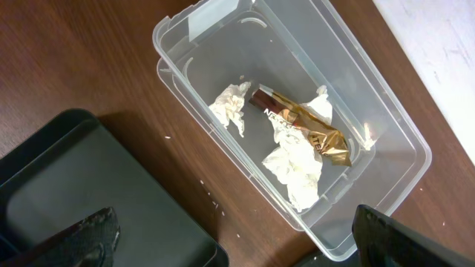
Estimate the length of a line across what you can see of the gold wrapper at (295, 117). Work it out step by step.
Real size ~ 15.4 cm
Endpoints: (259, 90), (349, 157)
Apparent size = sqrt((349 - 259)**2 + (157 - 90)**2) = 112 px
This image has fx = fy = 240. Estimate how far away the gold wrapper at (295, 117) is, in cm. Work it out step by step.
Depth = focal length * real size / apparent size = 240 * 15.4 / 112 = 33.0 cm
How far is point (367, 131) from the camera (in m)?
0.380
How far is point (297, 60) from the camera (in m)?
0.374
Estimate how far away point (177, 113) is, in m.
0.332
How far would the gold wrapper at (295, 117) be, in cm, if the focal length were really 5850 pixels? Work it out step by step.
Depth = focal length * real size / apparent size = 5850 * 15.4 / 112 = 804.4 cm
